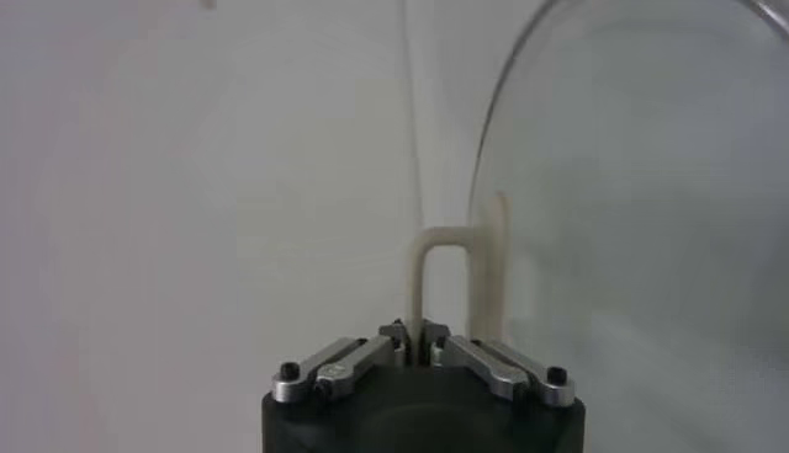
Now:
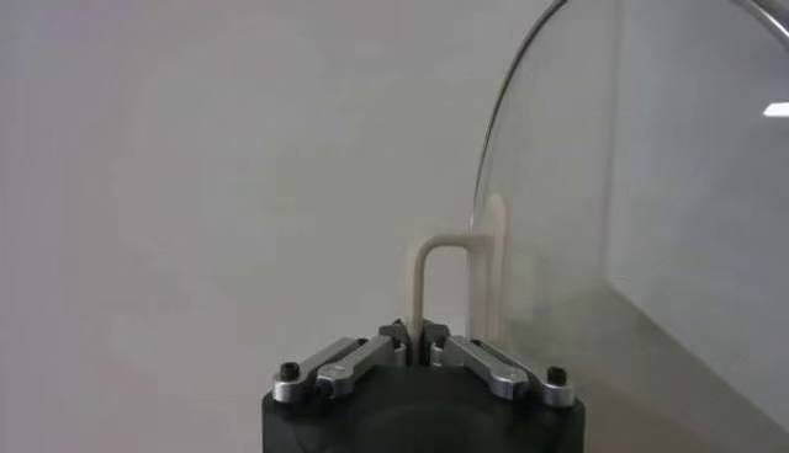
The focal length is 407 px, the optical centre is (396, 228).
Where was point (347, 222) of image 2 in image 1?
[139, 301]
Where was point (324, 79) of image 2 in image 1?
[103, 146]
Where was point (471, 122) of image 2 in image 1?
[269, 189]
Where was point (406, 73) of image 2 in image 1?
[194, 140]
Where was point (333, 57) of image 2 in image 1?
[111, 123]
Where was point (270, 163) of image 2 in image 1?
[40, 239]
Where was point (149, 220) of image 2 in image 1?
out of view
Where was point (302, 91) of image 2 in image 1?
[77, 159]
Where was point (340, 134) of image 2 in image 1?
[125, 205]
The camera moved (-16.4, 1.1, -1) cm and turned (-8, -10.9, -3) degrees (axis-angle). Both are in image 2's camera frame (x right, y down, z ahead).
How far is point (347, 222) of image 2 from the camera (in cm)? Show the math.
In image 1: (139, 301)
Lens distortion: small
Without the rotation = (139, 301) rotated by (8, 10.9, 3) degrees = (237, 229)
Disparity in x = 237 − 347 = -110 px
Pixels from centre = 237 − 396 = -159 px
Depth = (focal length × move right − pixels from centre × move ahead) / disparity = (407 × (-16.4) − (-159) × (-1)) / (-110) = (-6674.8 − 159) / (-110) = -6833.8 / (-110) = 62.1 cm
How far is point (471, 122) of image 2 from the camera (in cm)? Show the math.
In image 1: (269, 189)
Lens distortion: small
Without the rotation = (269, 189) rotated by (8, 10.9, 3) degrees = (352, 129)
Disparity in x = 352 − 471 = -119 px
Pixels from centre = 352 − 396 = -44 px
Depth = (focal length × move right − pixels from centre × move ahead) / disparity = (407 × (-16.4) − (-44) × (-1)) / (-119) = (-6674.8 − 44) / (-119) = -6718.8 / (-119) = 56.5 cm
